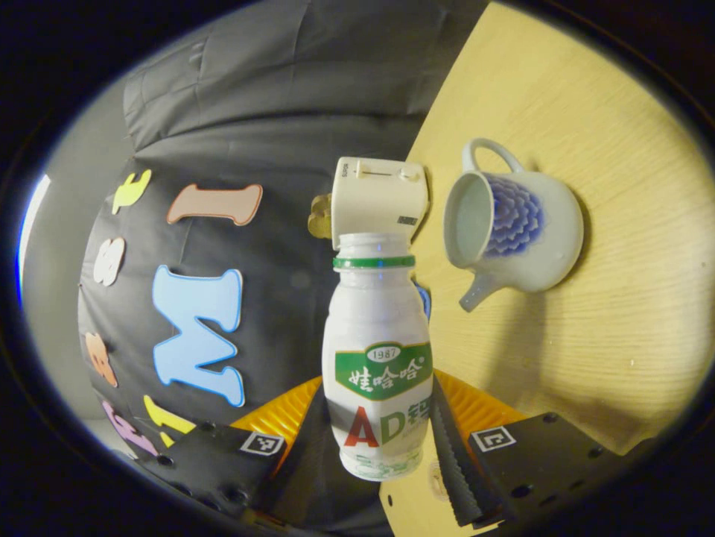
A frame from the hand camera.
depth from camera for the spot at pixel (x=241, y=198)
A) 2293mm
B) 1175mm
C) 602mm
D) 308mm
C) 602mm

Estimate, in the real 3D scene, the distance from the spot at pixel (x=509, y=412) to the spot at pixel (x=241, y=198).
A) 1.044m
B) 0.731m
B) 0.731m

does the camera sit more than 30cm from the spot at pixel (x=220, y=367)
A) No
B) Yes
B) Yes

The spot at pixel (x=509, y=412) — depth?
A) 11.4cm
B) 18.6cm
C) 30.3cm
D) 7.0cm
D) 7.0cm

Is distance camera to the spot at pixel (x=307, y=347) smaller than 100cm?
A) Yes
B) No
A) Yes

